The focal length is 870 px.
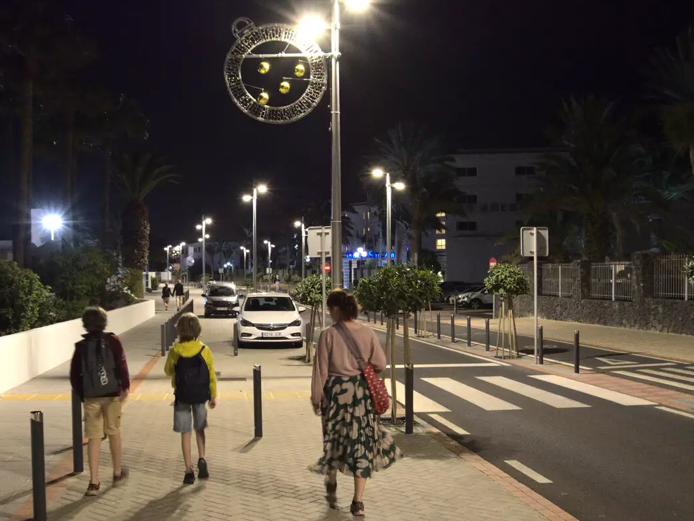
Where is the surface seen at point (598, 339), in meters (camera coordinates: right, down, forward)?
(7.54, 2.38, 26.36)

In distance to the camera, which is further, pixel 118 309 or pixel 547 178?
pixel 547 178

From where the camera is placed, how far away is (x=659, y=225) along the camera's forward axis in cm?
5250

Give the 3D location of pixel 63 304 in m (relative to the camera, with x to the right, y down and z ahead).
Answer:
(-8.95, 1.39, 27.24)

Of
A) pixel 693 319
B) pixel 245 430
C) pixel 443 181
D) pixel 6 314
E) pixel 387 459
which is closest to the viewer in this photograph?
pixel 387 459

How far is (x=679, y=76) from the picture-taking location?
38.2 metres

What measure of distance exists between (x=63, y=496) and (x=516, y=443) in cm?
531

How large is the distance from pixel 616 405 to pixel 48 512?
9163mm

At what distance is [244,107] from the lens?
12777 mm

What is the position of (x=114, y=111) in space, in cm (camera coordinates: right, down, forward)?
(-1358, -870, 5065)

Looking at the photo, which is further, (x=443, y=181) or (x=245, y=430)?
(x=443, y=181)

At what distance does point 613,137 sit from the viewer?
40.1 metres

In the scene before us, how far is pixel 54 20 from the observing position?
3440 cm

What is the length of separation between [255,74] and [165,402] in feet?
17.0

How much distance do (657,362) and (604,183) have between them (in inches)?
845

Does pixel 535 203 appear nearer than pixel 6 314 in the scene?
No

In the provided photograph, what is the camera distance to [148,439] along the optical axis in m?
10.3

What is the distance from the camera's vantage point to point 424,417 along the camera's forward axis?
12.2 m

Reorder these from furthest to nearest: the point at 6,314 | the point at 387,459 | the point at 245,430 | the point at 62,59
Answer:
1. the point at 62,59
2. the point at 6,314
3. the point at 245,430
4. the point at 387,459

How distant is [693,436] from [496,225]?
62.1 metres

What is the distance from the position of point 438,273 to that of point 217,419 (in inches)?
170

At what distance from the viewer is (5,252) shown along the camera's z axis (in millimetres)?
65451

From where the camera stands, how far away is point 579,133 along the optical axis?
4079 cm
